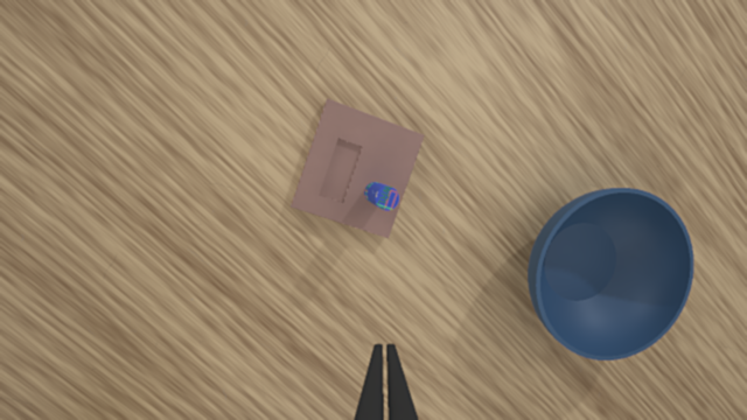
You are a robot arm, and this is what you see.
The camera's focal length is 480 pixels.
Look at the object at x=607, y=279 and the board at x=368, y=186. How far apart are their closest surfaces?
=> ~12 cm.
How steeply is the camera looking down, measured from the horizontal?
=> ~77 deg.
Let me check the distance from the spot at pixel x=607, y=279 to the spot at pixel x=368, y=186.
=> ~27 cm.
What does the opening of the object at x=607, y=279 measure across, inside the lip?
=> ~15 cm.
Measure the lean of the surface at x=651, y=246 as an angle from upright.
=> ~38 deg.
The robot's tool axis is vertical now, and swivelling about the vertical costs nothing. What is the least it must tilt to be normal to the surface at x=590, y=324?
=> ~46 deg.
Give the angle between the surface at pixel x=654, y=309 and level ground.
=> ~69 deg.
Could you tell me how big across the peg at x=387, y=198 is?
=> ~2 cm.
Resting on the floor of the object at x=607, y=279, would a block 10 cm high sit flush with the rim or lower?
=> No.
